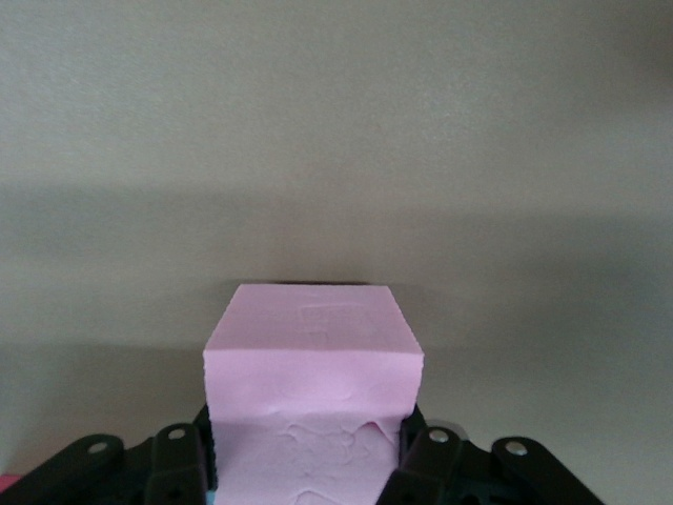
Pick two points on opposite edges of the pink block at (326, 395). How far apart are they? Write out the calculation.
Actual span ≈ 5.8 cm
Edges: (207, 395), (416, 395)
Apparent span = 416 − 207 = 209 px
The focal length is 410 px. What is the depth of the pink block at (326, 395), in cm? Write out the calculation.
Depth = focal length × actual span / apparent span = 410 × 5.8 / 209 = 11.4 cm
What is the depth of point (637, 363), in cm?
20.1
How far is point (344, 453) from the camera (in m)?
0.116
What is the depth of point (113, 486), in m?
0.103
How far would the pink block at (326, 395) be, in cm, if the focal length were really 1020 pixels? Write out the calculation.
Depth = focal length × actual span / apparent span = 1020 × 5.8 / 209 = 28.3 cm
